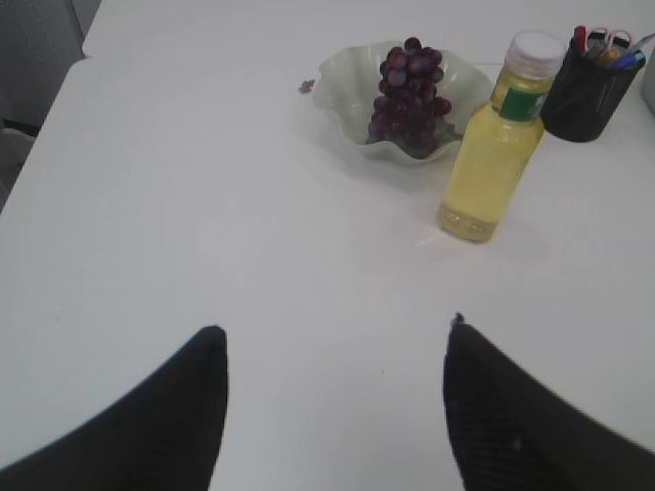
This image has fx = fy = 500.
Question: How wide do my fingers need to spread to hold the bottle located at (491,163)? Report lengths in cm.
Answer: Approx. 5.7 centimetres.

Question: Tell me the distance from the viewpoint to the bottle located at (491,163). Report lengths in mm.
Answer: Approx. 433 millimetres.

